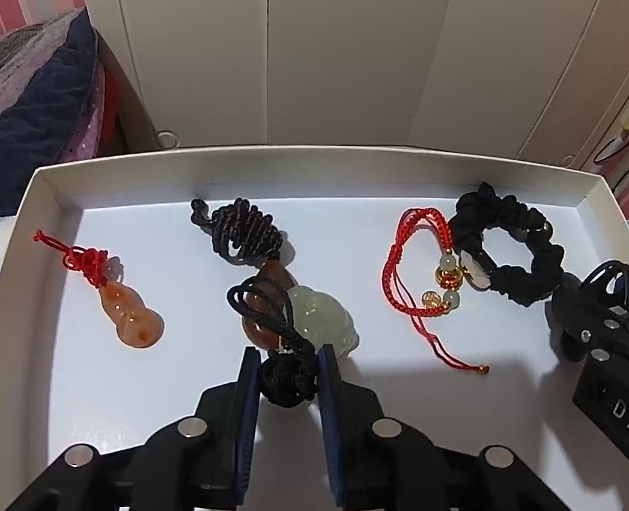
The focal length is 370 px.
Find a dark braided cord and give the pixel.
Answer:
(240,236)

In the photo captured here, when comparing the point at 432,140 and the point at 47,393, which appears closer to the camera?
the point at 47,393

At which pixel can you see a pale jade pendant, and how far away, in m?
(324, 320), 0.147 m

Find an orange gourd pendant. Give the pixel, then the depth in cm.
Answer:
[128, 314], 13.7 cm

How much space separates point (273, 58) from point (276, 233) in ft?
2.491

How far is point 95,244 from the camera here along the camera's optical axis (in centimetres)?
15.5

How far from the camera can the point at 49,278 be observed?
13.9cm

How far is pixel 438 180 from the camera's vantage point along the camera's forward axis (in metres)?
0.180

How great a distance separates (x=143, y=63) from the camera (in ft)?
2.346

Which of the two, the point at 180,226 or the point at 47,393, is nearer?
the point at 47,393

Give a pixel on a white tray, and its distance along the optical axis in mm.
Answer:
(47, 185), 140 mm

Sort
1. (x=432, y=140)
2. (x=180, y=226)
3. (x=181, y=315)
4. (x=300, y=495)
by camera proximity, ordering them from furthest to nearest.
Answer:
(x=432, y=140), (x=180, y=226), (x=181, y=315), (x=300, y=495)

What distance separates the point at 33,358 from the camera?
0.393 feet

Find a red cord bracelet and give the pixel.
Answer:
(408, 269)

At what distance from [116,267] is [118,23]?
764 mm

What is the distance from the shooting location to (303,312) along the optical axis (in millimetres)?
146

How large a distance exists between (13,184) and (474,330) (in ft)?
2.039

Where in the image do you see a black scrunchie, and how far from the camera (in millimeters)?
(522,257), 182 millimeters

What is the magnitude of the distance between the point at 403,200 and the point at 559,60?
97.0 centimetres

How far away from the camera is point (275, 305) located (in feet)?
0.469

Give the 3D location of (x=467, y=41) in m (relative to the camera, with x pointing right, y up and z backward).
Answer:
(0.377, 0.515, -0.736)

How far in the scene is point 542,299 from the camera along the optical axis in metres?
0.170

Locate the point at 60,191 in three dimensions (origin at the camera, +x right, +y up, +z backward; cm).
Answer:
(-12.3, 3.2, -14.9)
